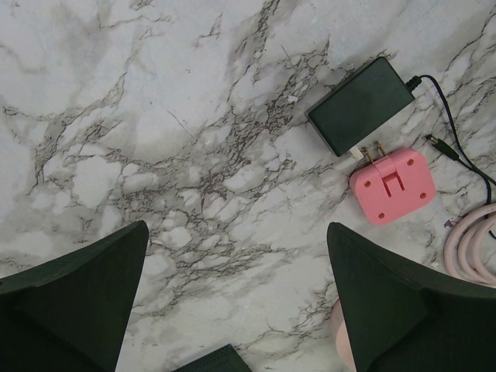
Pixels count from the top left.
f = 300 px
Using the camera's axis convention (x right, y up, z forward), give the vector in cm that goes from the gripper's fingertips to the black adapter. (10.0, 9.1, 8.5)
